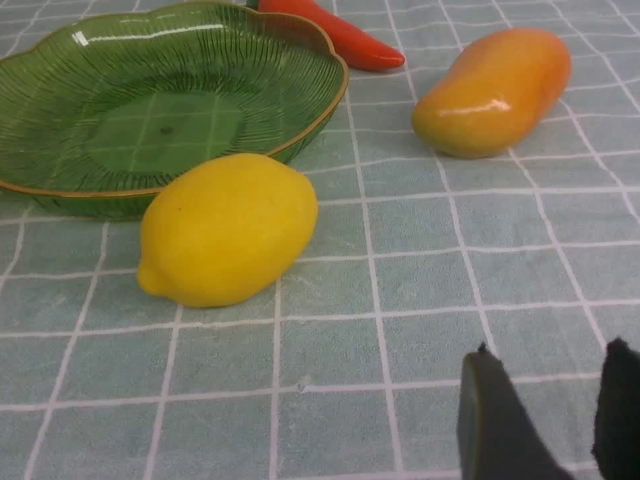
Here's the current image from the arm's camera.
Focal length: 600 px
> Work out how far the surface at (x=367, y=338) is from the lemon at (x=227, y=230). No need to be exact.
8 cm.
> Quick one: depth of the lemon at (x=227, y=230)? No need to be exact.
25 cm.
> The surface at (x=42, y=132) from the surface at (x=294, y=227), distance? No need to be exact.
24 cm.
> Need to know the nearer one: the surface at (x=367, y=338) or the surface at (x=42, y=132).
The surface at (x=367, y=338).
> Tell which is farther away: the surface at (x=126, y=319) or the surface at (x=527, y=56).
The surface at (x=527, y=56).
